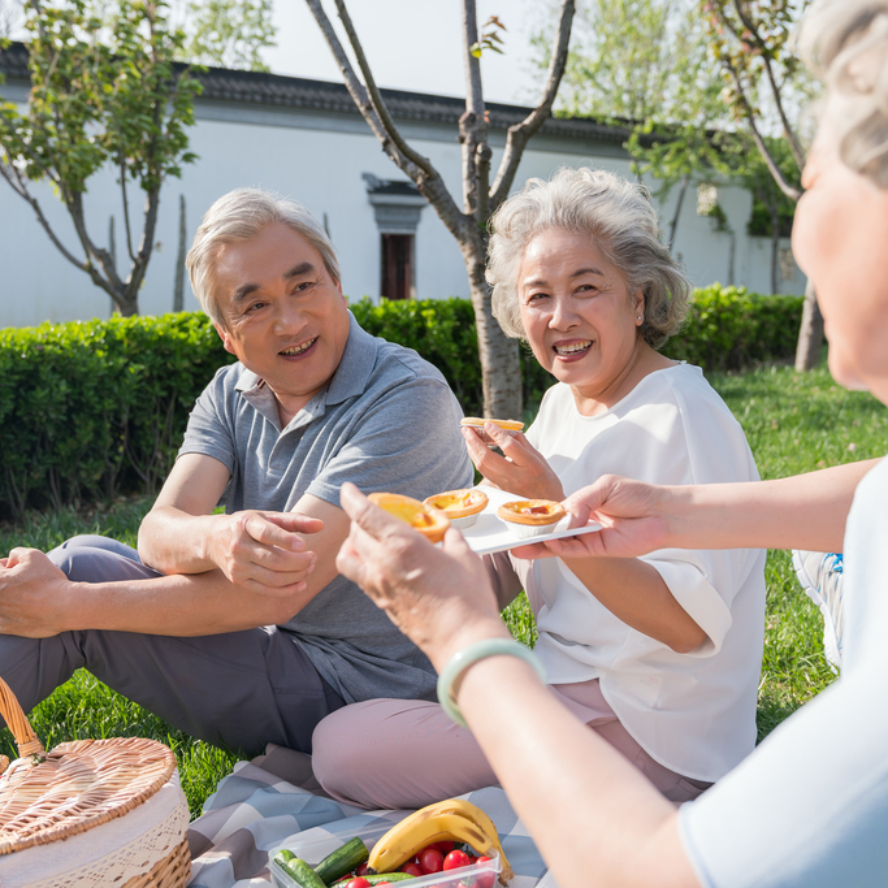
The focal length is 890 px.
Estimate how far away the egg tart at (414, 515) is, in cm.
186.5
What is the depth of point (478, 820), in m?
2.285
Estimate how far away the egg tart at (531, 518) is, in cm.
201.4
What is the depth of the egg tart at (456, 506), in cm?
230.8
